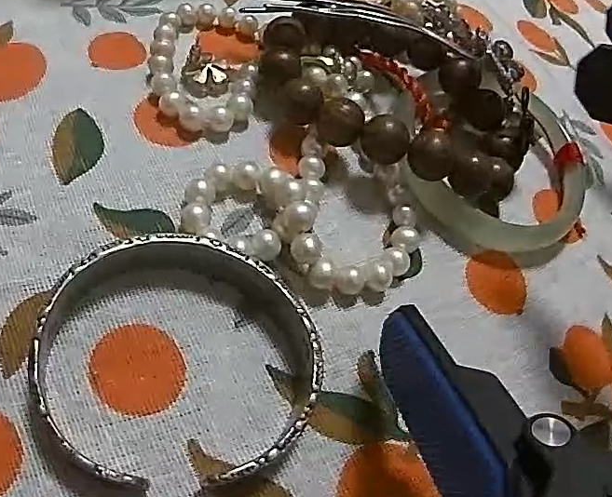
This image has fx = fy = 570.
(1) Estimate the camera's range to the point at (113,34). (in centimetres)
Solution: 17.5 centimetres.
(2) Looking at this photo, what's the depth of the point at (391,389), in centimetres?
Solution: 11.9 centimetres.
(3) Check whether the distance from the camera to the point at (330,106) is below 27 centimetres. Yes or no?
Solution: Yes.
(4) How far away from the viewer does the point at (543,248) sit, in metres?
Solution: 0.172 metres.
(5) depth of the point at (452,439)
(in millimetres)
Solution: 90 millimetres.
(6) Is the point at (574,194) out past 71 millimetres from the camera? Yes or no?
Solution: Yes.
